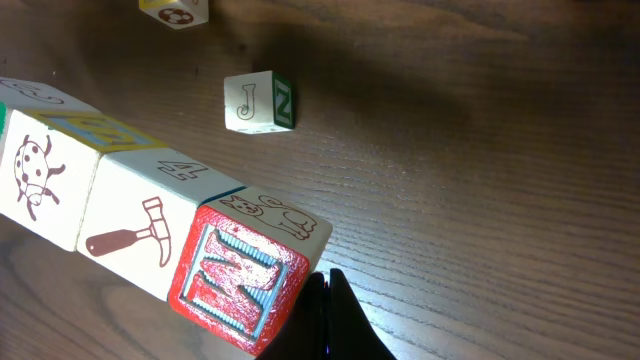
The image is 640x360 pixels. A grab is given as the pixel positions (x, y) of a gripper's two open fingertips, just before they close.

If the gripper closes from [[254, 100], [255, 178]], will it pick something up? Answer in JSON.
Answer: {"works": false, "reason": "finger_hits_object"}

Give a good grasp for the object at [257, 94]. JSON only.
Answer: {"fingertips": [[261, 170], [268, 46]]}

